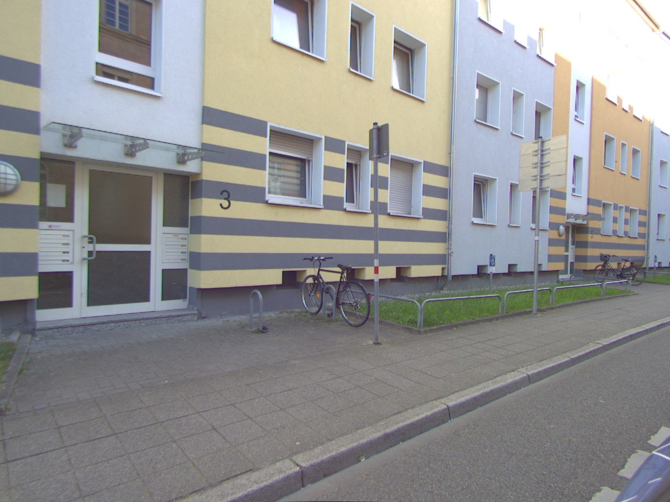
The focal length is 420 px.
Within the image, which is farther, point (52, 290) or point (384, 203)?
point (384, 203)

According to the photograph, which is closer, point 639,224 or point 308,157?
point 308,157

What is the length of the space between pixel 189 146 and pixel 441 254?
22.6ft

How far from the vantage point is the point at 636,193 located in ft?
64.7

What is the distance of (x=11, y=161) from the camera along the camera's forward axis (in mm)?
4887

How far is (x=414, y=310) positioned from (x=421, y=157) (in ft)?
14.3

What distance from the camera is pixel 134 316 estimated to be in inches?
240

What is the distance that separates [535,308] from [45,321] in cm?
861

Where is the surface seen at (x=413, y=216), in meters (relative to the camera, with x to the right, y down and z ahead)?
(1.89, -0.81, 10.02)

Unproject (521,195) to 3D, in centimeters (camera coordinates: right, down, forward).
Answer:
(596, -171, 1334)

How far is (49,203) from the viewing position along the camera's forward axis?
5520 millimetres

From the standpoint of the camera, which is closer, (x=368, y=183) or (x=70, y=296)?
(x=70, y=296)

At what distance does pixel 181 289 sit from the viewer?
267 inches

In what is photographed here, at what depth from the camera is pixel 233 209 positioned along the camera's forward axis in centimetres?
685

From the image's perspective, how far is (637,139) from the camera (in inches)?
766

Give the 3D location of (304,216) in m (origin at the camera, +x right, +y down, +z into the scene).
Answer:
(-0.57, -0.62, 7.85)

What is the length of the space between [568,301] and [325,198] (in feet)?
20.7

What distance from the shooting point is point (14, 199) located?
4.94 meters

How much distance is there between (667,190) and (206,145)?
25350 mm

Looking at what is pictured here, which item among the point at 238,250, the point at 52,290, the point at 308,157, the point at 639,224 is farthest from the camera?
the point at 639,224

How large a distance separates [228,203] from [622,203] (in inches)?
742

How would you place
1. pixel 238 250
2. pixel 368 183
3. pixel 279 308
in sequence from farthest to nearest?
pixel 368 183, pixel 279 308, pixel 238 250

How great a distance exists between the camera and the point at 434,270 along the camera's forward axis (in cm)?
1062
